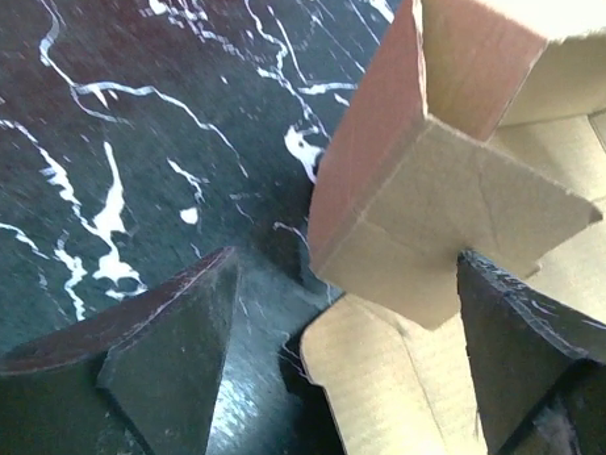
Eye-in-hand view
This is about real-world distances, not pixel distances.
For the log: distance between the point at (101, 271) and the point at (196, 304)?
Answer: Approximately 70 millimetres.
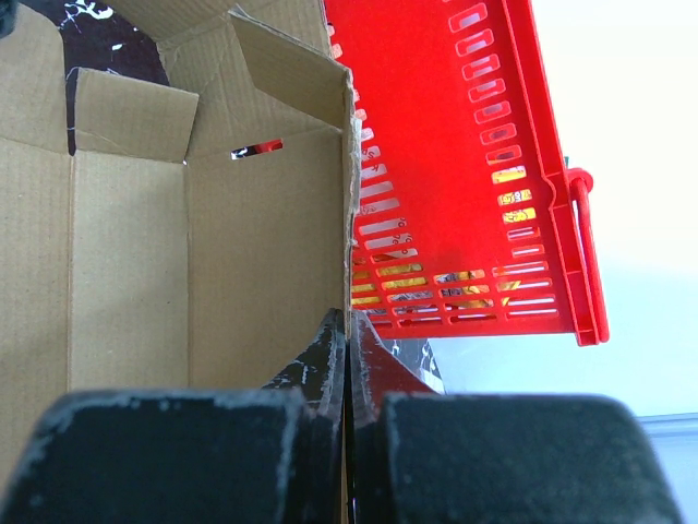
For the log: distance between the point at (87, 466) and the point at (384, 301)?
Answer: Approximately 380 millimetres.
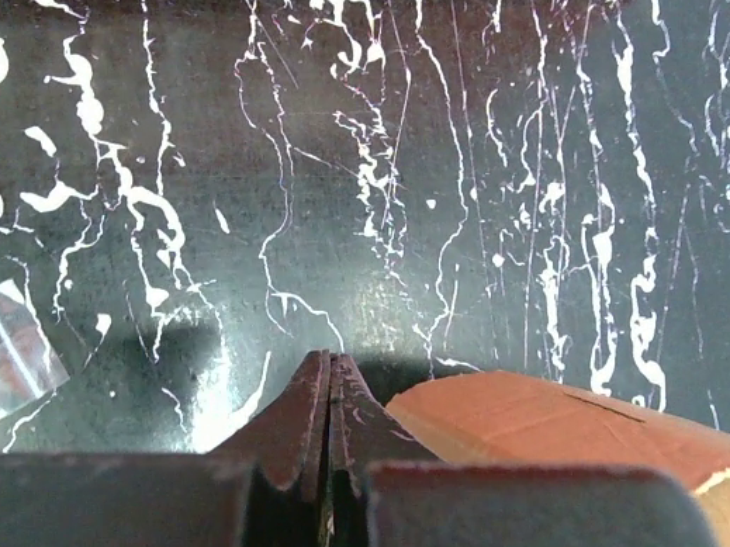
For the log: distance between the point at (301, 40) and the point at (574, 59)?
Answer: Approximately 168 millimetres.
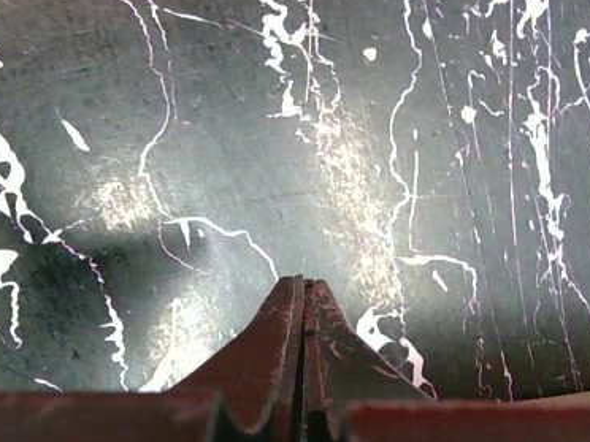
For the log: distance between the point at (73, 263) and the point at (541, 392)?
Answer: Approximately 203 millimetres.
